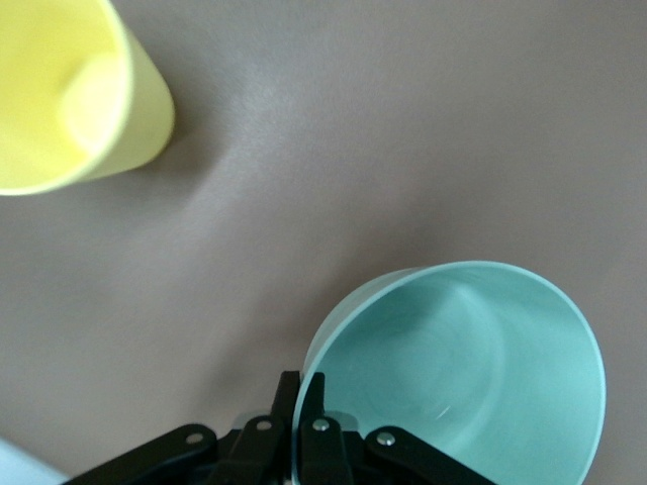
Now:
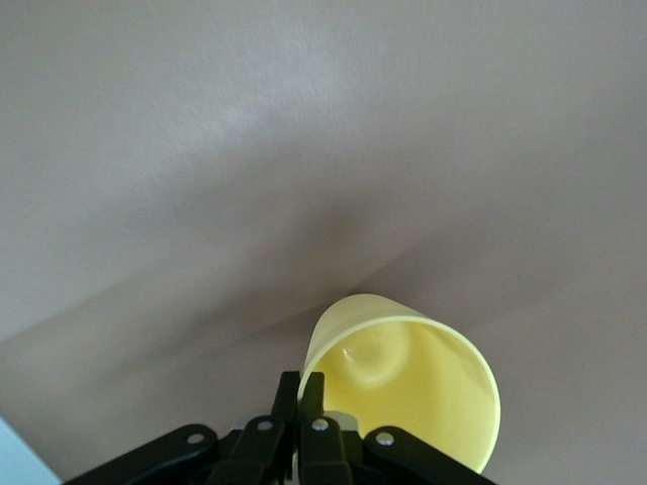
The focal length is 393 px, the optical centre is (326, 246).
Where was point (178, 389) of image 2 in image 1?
[25, 266]
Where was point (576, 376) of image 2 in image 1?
[478, 103]
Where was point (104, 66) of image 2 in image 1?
out of view
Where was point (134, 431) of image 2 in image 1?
[2, 330]
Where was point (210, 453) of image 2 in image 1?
on the gripper
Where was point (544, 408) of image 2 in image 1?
[458, 157]
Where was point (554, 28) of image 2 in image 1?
out of view
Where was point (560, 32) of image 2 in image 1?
out of view
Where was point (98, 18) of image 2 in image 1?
out of view
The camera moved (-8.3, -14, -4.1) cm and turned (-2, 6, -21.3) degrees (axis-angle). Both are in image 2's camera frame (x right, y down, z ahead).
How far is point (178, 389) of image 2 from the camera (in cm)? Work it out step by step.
Match in image 1: (25, 266)
Lens distortion: small
Corrected for the turn = (25, 266) rotated by (2, -6, 21.3) degrees = (-29, 124)
Disparity in y = 124 - 389 = -265 px
Pixels from centre = 124 - 246 = -122 px
Depth = (focal length * move down - pixels from centre * move ahead) / disparity = (393 * (-14) - (-122) * (-4.1)) / (-265) = (-5502 - 500.2) / (-265) = -6002.2 / (-265) = 22.6 cm
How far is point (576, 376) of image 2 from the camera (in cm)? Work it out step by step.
Match in image 1: (478, 103)
Lens distortion: small
Corrected for the turn = (478, 103) rotated by (2, -6, 21.3) degrees = (477, 150)
Disparity in y = 150 - 376 = -226 px
Pixels from centre = 150 - 246 = -96 px
Depth = (focal length * move down - pixels from centre * move ahead) / disparity = (393 * (-14) - (-96) * (-4.1)) / (-226) = (-5502 - 393.6) / (-226) = -5895.6 / (-226) = 26.1 cm
